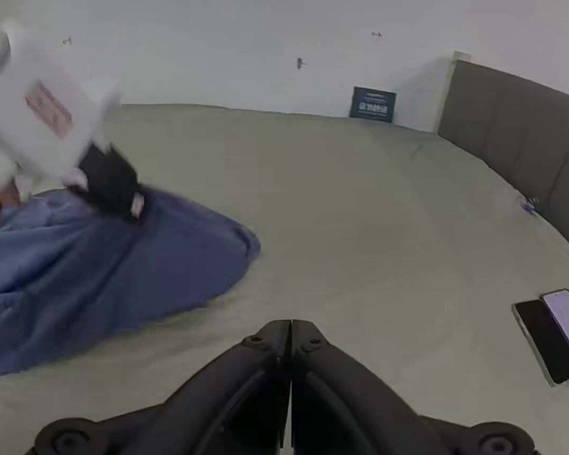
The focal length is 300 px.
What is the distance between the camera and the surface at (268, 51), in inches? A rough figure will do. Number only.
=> 38
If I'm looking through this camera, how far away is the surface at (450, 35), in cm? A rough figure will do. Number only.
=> 89
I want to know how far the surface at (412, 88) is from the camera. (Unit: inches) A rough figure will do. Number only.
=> 41
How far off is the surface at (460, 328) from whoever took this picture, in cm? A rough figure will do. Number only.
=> 33
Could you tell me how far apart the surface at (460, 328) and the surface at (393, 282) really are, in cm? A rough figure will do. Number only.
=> 11
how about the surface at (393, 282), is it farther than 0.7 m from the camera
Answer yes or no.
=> No
